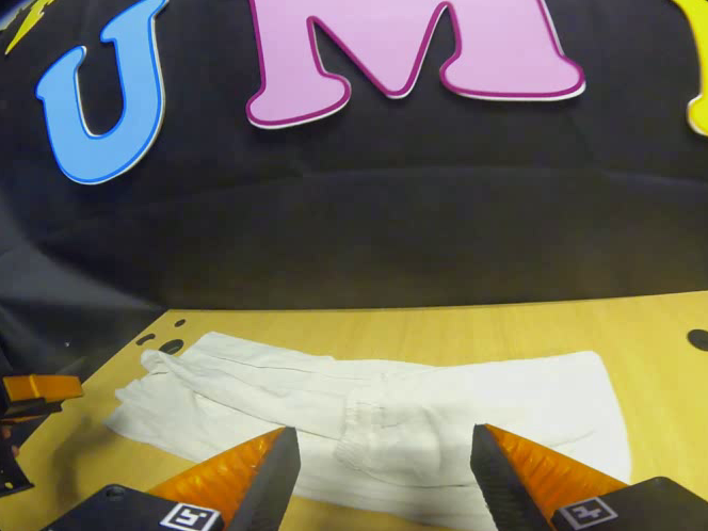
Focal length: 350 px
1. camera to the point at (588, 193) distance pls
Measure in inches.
Estimated at 13.8 in.
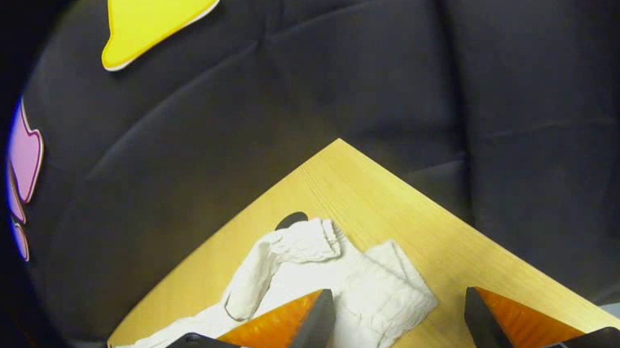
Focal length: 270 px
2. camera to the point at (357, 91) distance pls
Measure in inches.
Estimated at 15.3 in.
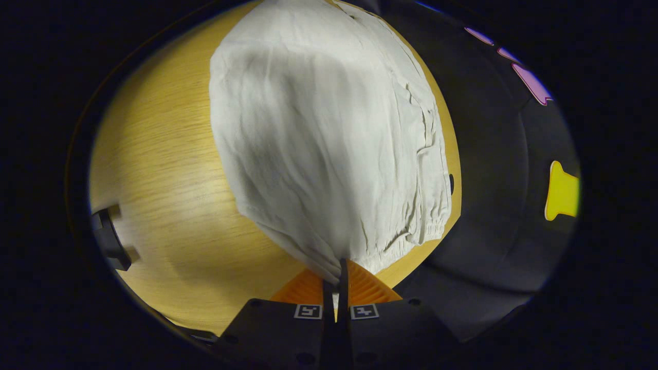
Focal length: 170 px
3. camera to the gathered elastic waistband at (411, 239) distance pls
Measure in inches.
Estimated at 7.3 in.
